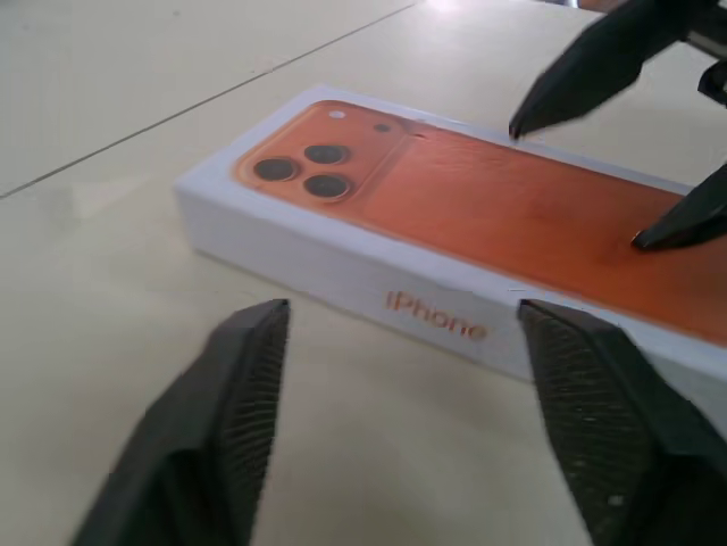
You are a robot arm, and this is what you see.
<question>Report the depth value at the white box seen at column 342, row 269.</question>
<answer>5.6 in.</answer>
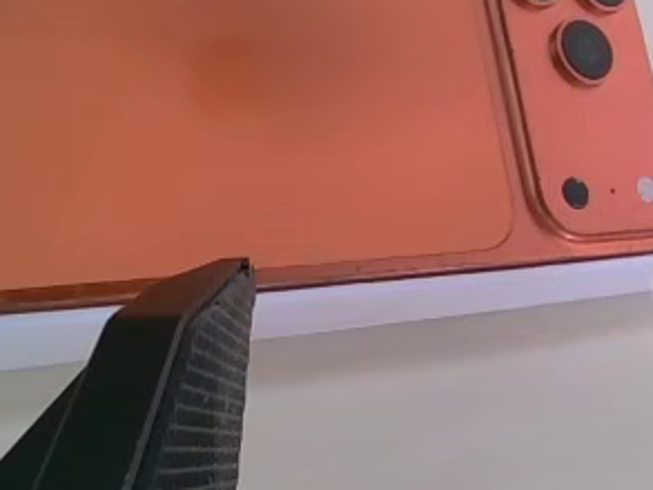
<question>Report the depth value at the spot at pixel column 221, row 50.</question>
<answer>6.2 in.</answer>
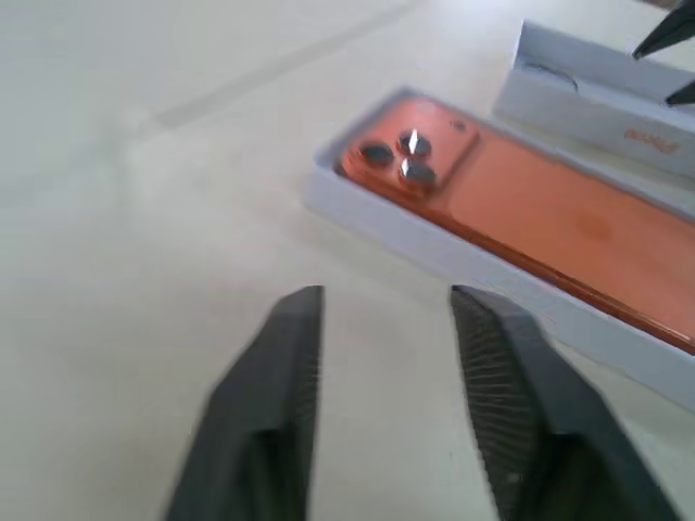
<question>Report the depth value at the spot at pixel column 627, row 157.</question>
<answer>11.0 in.</answer>
